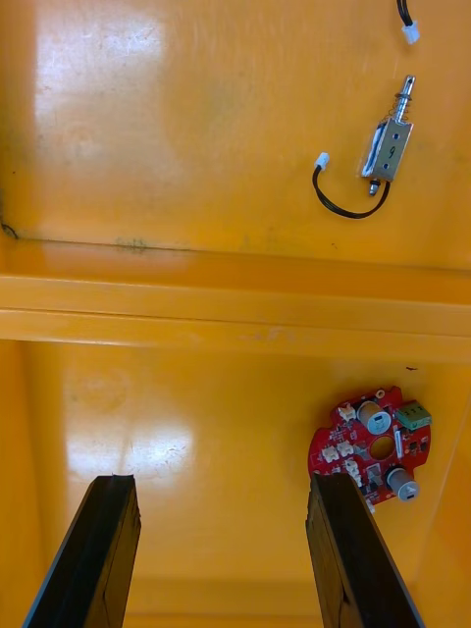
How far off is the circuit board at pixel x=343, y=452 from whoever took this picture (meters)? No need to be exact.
0.26 m.

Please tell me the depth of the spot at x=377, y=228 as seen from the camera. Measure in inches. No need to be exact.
9 in.

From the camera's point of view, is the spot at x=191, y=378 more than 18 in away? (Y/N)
N.

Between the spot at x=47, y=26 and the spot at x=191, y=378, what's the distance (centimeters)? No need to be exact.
21 cm.

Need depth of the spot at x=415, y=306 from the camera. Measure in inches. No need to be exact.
7 in.

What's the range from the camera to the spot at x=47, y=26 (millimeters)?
193 mm.

